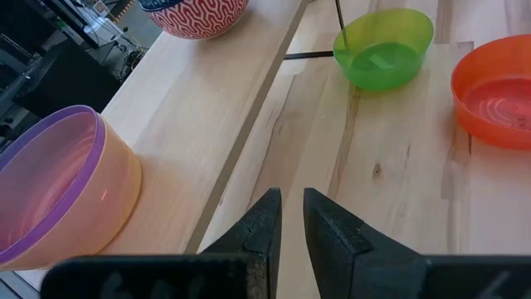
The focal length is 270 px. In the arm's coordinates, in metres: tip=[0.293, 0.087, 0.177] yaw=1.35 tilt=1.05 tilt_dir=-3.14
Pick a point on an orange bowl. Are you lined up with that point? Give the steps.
Orange bowl: at (491, 75)
Where the gripper would land if lowered vertically: (354, 287)
Offset right in the picture ~ 0.189 m
Offset up in the picture ~ 0.192 m
Picture right, in the arm's axes = (cos(yaw), sin(yaw)) = (cos(1.35), sin(1.35)) = (0.219, 0.976)
Picture up, in the arm's axes = (-sin(yaw), cos(yaw)) = (-0.976, 0.219)
Move = offset right * picture right + offset up * picture up = 0.189 * (0.219, 0.976) + 0.192 * (-0.976, 0.219) = (-0.146, 0.227) m
Goal = tip + move = (0.293, 0.087) + (-0.146, 0.227) = (0.147, 0.314) m
Distance to move = sqrt((-0.146)**2 + 0.227**2) = 0.270 m
Lined up (within 0.02 m)? 0.270 >= 0.02, so no
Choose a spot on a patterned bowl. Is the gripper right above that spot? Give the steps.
Patterned bowl: at (192, 19)
Where the gripper would land if lowered vertically: (354, 287)
Offset right in the picture ~ -0.079 m
Offset up in the picture ~ 0.191 m
Picture right, in the arm's axes = (cos(yaw), sin(yaw)) = (cos(1.35), sin(1.35)) = (0.219, 0.976)
Picture up, in the arm's axes = (-sin(yaw), cos(yaw)) = (-0.976, 0.219)
Move = offset right * picture right + offset up * picture up = -0.079 * (0.219, 0.976) + 0.191 * (-0.976, 0.219) = (-0.204, -0.035) m
Goal = tip + move = (0.293, 0.087) + (-0.204, -0.035) = (0.089, 0.052) m
Distance to move = sqrt((-0.204)**2 + (-0.035)**2) = 0.207 m
Lined up (within 0.02 m)? 0.207 >= 0.02, so no
